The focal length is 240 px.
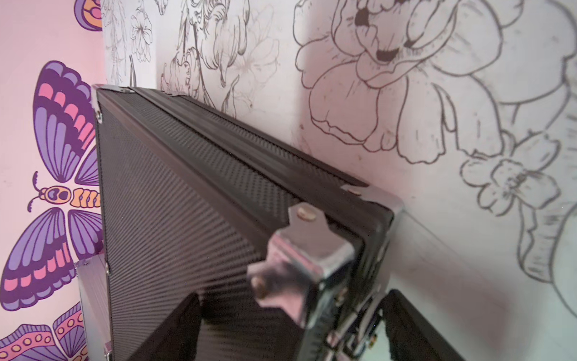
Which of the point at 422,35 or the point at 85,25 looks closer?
the point at 422,35

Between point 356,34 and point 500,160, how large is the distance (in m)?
0.070

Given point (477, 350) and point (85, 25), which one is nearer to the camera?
point (477, 350)

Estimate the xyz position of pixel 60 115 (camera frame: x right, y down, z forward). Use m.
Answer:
(-0.352, -0.095, 0.374)

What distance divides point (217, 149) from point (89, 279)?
0.423 meters

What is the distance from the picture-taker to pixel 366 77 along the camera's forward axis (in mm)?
101

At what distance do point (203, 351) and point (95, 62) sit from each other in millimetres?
455

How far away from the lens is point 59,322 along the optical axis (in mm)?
468

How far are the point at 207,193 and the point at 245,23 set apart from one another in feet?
0.365

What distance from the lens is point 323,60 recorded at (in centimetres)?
11.3

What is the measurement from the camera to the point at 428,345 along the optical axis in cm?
6.9

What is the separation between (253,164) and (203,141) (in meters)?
0.033

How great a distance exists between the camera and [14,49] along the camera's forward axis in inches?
12.60

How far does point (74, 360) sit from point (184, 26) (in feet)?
2.147

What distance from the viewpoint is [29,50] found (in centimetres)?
32.9

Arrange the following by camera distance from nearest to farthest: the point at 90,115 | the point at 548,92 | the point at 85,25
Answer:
the point at 548,92
the point at 85,25
the point at 90,115

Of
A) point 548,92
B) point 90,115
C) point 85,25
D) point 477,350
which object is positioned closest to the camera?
point 548,92

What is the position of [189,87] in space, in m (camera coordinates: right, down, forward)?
(-0.083, -0.074, 0.202)

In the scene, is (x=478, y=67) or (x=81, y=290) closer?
(x=478, y=67)

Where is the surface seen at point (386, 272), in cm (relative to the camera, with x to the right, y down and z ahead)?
(4.4, 3.8, 10.9)

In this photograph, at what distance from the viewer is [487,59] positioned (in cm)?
7.4

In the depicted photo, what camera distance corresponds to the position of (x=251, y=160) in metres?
0.105

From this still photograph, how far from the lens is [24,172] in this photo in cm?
36.8
